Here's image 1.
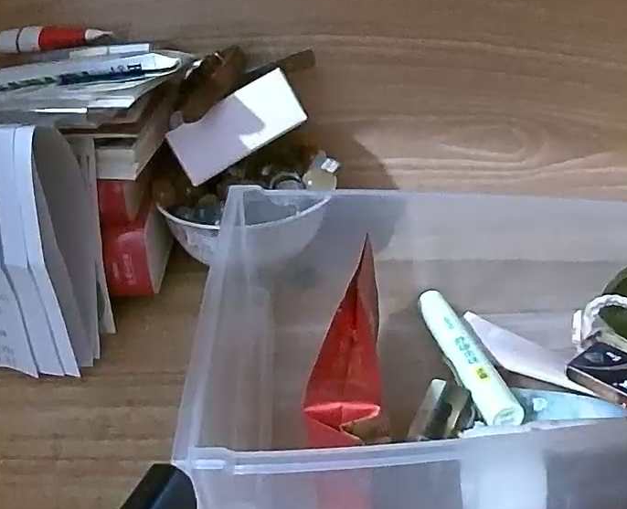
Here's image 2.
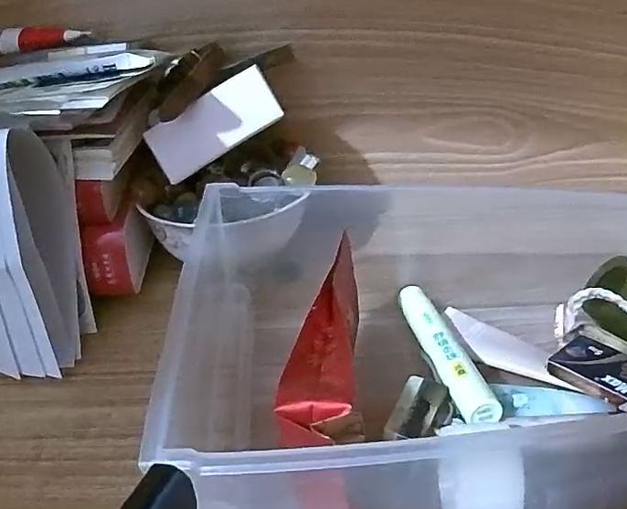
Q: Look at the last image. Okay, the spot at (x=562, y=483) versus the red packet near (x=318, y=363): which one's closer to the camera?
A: The spot at (x=562, y=483).
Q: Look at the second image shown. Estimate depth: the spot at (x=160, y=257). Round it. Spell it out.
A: Thirty-six centimetres.
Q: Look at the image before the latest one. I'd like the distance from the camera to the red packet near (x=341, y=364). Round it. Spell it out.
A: Nineteen centimetres.
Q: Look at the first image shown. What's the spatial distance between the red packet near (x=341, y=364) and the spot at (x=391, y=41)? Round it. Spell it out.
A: Twenty-four centimetres.
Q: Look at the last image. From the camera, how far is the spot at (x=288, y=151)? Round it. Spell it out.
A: Thirty-five centimetres.
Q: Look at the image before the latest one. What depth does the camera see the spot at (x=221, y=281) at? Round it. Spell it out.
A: Twenty centimetres.
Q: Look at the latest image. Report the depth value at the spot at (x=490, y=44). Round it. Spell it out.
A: Thirty-five centimetres.
